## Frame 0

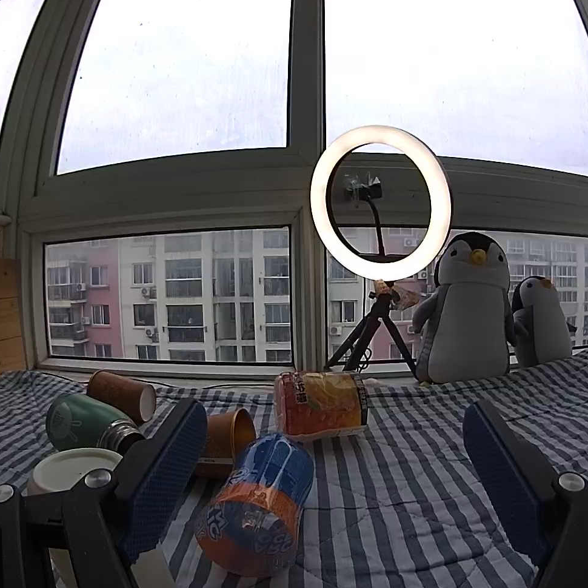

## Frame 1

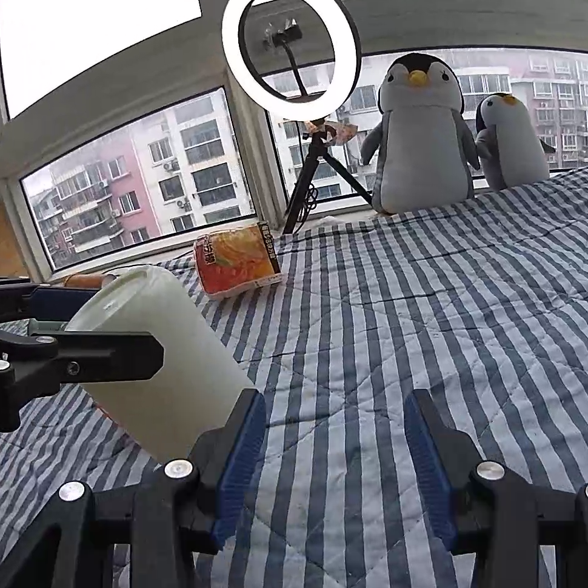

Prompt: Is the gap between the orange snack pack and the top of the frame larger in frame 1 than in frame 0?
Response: no

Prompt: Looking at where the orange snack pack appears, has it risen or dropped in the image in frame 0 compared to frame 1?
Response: dropped

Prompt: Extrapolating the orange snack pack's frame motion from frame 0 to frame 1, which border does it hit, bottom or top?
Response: top

